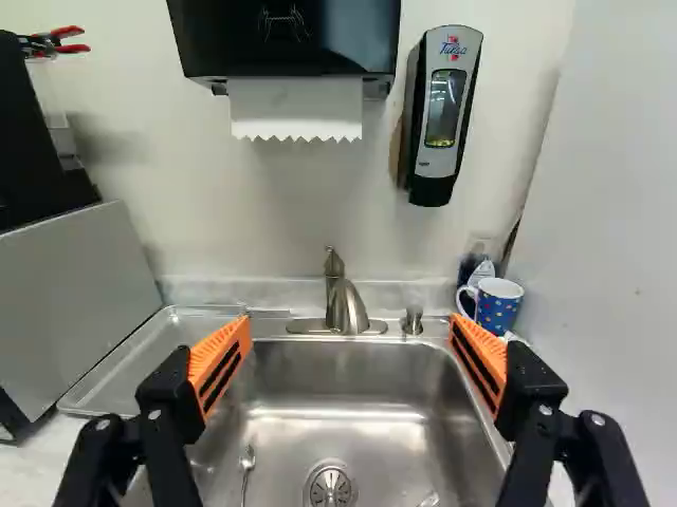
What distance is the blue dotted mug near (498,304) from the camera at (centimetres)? Somewhere near 53.4 cm.
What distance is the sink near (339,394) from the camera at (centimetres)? Somewhere near 66.1 cm.
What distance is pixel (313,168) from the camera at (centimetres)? Somewhere near 59.2 cm.
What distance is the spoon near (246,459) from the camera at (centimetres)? Somewhere near 56.3 cm.
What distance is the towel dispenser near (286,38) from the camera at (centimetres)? Somewhere near 31.3 cm.
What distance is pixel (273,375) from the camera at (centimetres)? Somewhere near 64.8 cm.
